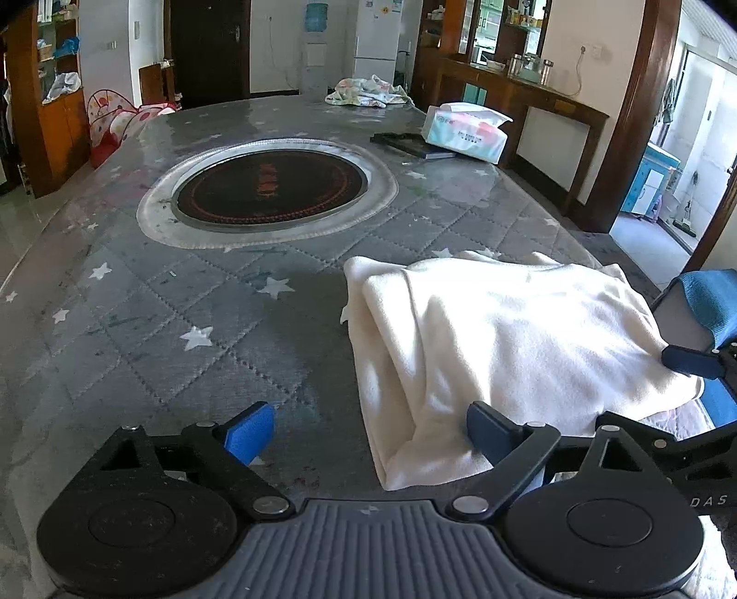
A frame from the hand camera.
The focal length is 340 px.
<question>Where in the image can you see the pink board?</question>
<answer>I don't see a pink board.</answer>
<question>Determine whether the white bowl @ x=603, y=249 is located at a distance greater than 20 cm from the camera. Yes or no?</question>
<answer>I can't find the white bowl in this picture.</answer>
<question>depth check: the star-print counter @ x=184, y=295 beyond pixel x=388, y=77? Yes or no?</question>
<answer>no</answer>
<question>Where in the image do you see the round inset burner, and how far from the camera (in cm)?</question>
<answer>x=272, y=187, 36.3 cm</answer>
